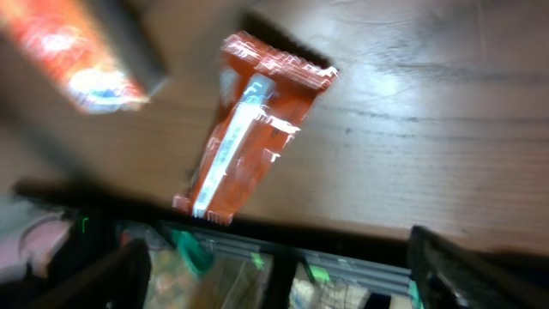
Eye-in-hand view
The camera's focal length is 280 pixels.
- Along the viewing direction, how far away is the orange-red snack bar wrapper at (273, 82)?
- 13.2 centimeters.
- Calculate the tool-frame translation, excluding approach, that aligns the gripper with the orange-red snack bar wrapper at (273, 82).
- Right by 0.0 centimeters and up by 4.7 centimeters.
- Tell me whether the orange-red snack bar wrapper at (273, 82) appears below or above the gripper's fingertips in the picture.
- Above.
